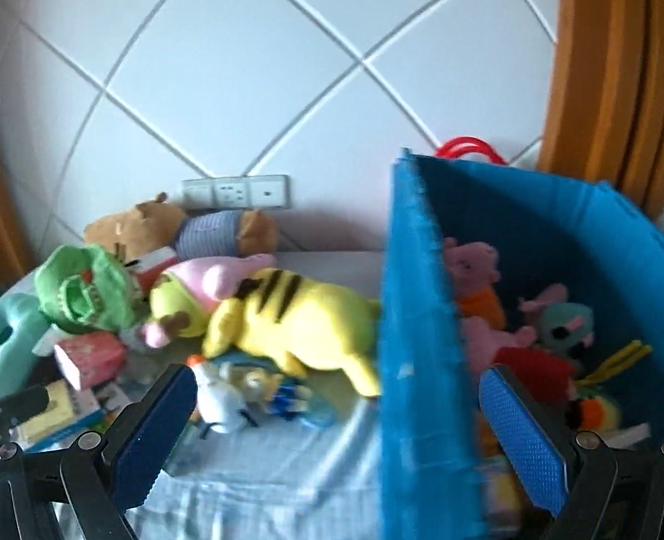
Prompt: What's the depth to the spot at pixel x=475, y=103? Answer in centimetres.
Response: 65.6

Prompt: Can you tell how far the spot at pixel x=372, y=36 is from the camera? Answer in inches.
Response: 22.7

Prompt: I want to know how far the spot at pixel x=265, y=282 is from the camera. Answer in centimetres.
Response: 52.0

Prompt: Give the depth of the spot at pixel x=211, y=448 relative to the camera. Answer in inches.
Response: 16.5

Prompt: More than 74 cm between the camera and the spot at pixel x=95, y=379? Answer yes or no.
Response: no

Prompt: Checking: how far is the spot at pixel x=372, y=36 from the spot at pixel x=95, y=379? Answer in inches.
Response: 31.8

